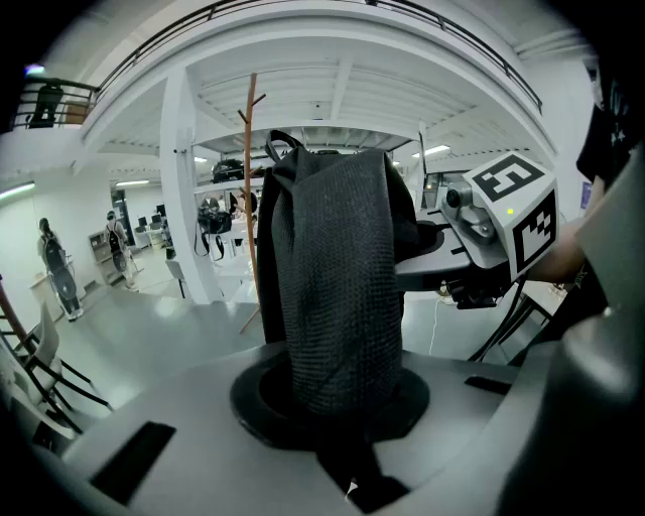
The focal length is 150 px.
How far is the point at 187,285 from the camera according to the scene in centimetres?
127.8

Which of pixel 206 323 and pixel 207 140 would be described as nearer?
pixel 207 140

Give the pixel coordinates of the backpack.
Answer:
[338,293]

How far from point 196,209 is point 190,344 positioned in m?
1.166

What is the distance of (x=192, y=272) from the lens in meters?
1.217

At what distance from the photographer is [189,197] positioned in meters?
1.027

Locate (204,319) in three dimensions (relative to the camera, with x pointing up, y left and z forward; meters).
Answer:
(-0.592, 1.149, 1.198)

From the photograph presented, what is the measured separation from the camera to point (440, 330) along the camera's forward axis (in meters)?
1.103

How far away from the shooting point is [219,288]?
1481 millimetres

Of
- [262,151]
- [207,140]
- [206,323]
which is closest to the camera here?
[207,140]

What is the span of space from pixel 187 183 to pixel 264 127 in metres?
0.804

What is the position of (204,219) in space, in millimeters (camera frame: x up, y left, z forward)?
(337, 1001, 1073)

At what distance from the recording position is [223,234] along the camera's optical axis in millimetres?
1205

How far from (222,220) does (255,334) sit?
101.2 cm

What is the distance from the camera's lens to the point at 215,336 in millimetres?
1047

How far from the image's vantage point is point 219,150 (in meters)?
1.249

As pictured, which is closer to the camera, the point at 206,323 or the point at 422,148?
the point at 422,148

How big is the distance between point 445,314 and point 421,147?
1588 millimetres
